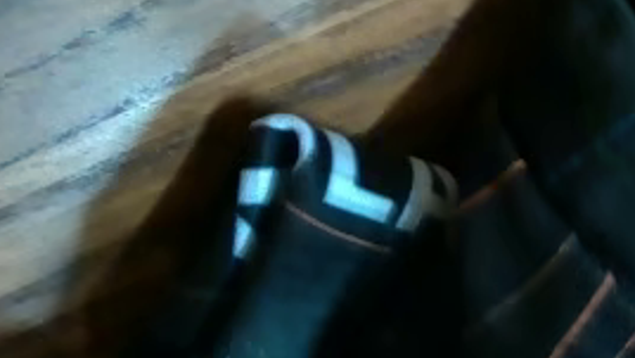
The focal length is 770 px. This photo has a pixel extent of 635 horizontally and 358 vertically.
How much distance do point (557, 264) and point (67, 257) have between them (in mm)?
49

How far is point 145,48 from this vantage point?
0.070 meters

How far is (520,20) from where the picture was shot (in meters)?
0.085

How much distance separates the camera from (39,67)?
67mm

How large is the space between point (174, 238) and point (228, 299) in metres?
0.011

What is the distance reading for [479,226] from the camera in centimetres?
8.0

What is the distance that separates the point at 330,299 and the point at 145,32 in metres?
0.031

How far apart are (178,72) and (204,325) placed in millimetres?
25

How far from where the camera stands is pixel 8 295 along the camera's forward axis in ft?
0.263

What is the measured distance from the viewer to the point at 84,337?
8.8 centimetres

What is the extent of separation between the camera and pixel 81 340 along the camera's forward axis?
0.289ft

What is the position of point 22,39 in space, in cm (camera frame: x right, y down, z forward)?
(-2.3, -1.1, 6.5)

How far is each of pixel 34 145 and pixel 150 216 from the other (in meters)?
0.015

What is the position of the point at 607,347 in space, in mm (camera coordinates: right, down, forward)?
(30, 18, 78)

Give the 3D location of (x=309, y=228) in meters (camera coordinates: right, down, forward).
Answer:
(-0.001, 0.005, 0.075)

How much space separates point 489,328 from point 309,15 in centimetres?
3.6

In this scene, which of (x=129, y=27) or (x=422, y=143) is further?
(x=422, y=143)

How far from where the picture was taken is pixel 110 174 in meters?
0.076

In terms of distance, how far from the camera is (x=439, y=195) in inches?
3.24
